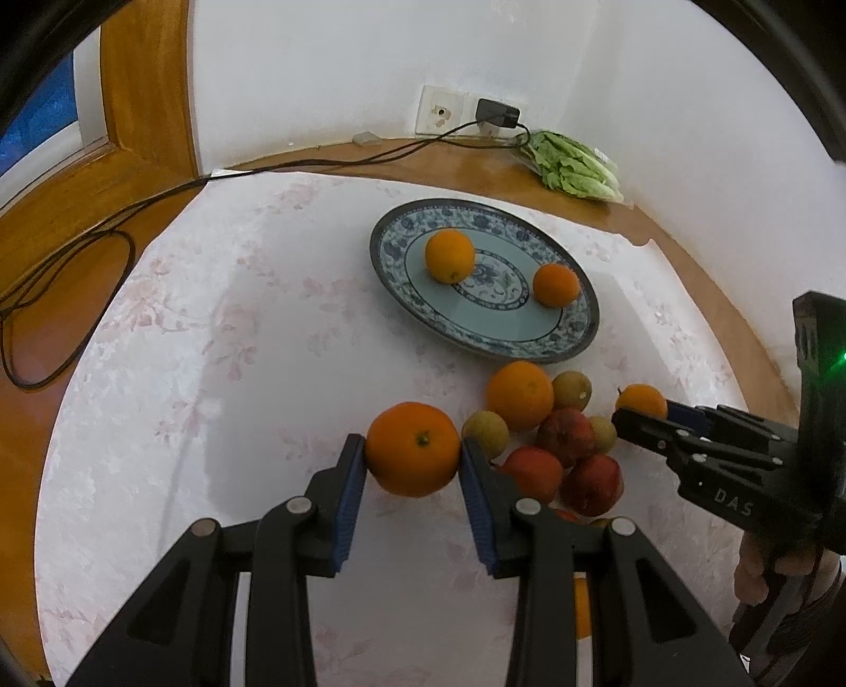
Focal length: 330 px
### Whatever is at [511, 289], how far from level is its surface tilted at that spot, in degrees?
around 1 degree

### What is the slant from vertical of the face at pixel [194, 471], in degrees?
around 90 degrees

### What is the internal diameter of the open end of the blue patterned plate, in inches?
around 6.4 in

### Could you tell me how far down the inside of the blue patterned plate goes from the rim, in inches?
around 0.5 in

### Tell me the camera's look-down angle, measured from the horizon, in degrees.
around 50 degrees

